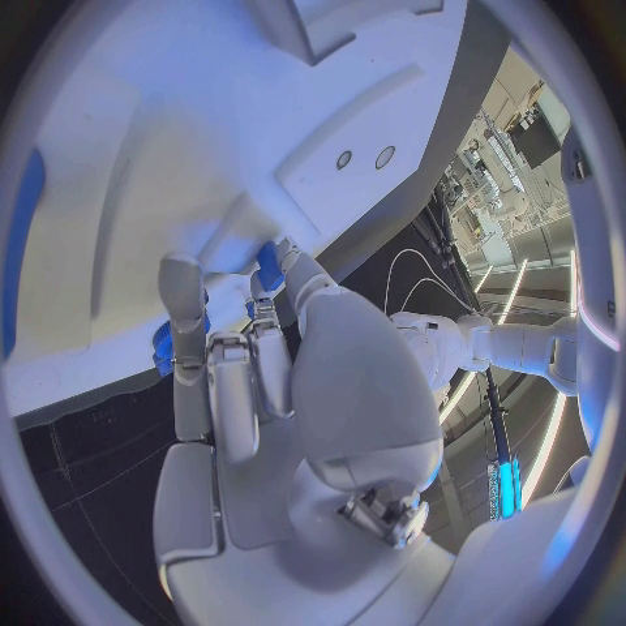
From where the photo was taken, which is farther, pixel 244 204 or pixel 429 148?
pixel 429 148

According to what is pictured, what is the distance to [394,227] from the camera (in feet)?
1.431

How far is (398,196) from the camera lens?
23.9 cm

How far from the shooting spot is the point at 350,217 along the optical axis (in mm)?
195

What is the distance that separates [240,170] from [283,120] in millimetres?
28

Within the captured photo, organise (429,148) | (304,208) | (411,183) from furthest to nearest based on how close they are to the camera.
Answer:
(411,183) > (429,148) > (304,208)

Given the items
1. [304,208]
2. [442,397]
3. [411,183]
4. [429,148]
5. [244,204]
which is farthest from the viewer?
[442,397]

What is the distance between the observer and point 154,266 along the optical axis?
0.077 meters

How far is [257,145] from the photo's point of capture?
67 mm

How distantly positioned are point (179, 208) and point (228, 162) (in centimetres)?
2.9

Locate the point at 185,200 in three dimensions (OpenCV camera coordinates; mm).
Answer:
(-57, -42, 64)

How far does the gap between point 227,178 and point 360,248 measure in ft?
1.175

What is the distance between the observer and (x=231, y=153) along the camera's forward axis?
0.062m

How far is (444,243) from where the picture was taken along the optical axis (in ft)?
1.754

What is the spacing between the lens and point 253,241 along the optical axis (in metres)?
0.120

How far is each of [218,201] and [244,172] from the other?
0.060ft

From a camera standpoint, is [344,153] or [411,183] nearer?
[344,153]

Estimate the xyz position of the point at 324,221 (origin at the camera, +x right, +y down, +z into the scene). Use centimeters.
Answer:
(1.6, -7.1, 16.0)

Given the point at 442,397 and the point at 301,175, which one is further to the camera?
the point at 442,397

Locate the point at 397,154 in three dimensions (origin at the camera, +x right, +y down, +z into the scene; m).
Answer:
(0.083, -0.117, 0.125)

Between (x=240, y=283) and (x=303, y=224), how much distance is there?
3.08 inches

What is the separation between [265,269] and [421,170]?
27.0 cm

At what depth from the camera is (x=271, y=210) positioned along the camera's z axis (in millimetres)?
110
